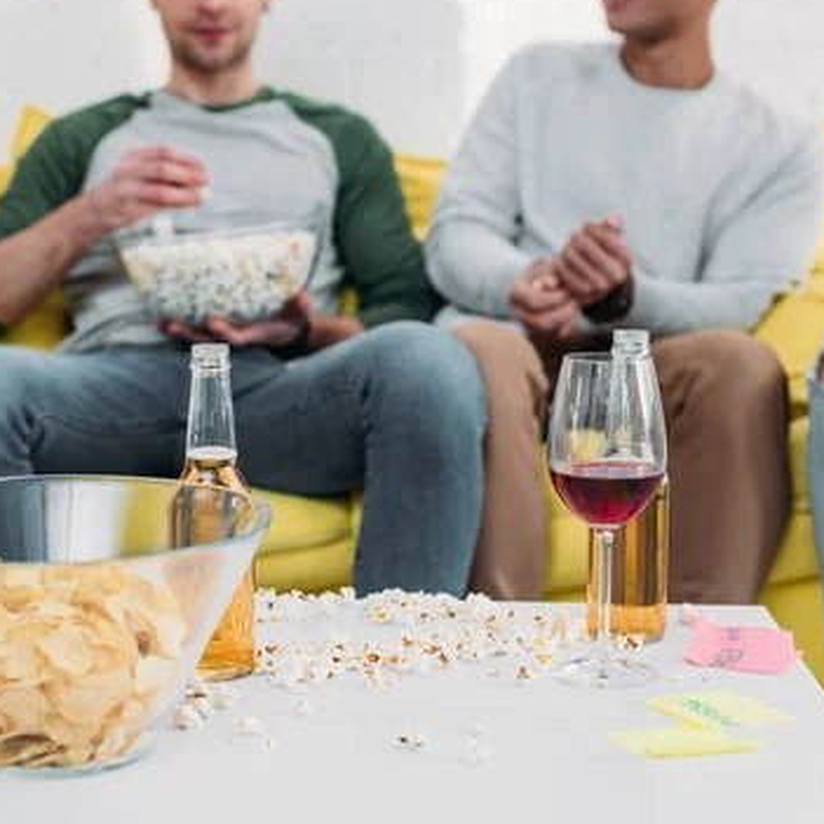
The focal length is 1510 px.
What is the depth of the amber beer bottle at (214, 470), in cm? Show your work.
Edge pixels: (201, 344), (231, 678)
Real span ~ 23.5 cm
Apparent span = sqrt((231 - 201)**2 + (678 - 344)**2) = 335 px
Distance = focal length * real span / apparent span = 1510 * 23.5 / 335 = 105.9 cm
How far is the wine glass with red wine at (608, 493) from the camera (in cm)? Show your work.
Edge pixels: (608, 353), (608, 687)
Real span ~ 23.0 cm
Apparent span = 687 - 353 = 334 px
Distance = focal length * real span / apparent span = 1510 * 23.0 / 334 = 104.0 cm
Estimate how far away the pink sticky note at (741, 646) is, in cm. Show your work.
Edge pixels: (689, 641), (799, 655)
Real span ~ 8.0 cm
Apparent span = sqrt((799 - 689)**2 + (655 - 641)**2) = 111 px
Distance = focal length * real span / apparent span = 1510 * 8.0 / 111 = 108.8 cm
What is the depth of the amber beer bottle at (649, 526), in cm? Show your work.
Edge pixels: (628, 328), (626, 639)
Real span ~ 23.9 cm
Apparent span = sqrt((628 - 626)**2 + (639 - 328)**2) = 311 px
Distance = focal length * real span / apparent span = 1510 * 23.9 / 311 = 116.0 cm
